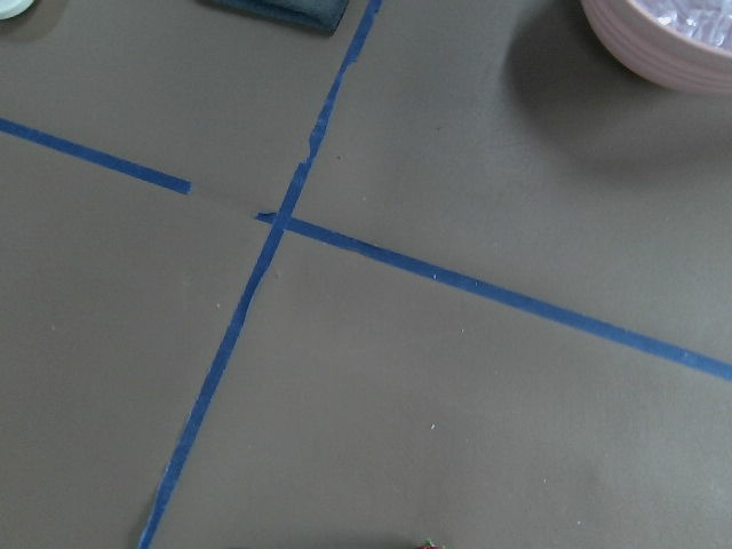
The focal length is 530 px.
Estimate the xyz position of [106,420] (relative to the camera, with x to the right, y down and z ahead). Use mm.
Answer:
(-170, 96, 344)

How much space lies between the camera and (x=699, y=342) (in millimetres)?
332

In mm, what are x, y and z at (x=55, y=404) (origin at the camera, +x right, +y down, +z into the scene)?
(-206, 87, 349)

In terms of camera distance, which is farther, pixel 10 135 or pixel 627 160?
pixel 10 135

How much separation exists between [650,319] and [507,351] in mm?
93

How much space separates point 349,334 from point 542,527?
0.539 ft

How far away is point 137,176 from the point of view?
0.381 m

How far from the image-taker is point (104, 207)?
14.84 inches

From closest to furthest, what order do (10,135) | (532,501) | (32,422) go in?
(532,501)
(32,422)
(10,135)

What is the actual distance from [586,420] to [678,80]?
0.701 ft

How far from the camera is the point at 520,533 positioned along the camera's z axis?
1.033 ft

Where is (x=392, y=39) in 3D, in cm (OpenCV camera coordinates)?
(1.9, -17.3, 39.1)

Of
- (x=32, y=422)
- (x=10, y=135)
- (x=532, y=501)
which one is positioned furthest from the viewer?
(x=10, y=135)

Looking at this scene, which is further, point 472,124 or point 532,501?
point 472,124

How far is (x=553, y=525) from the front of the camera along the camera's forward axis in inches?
12.39

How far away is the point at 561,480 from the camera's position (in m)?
0.320

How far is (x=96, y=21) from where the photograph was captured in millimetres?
412

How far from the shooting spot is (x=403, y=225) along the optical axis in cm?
36.0

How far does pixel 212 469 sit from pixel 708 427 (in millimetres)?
308

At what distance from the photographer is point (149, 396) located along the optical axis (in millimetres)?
346

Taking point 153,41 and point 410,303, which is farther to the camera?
point 153,41

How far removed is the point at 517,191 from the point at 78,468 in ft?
1.117

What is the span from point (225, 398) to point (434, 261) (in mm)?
163
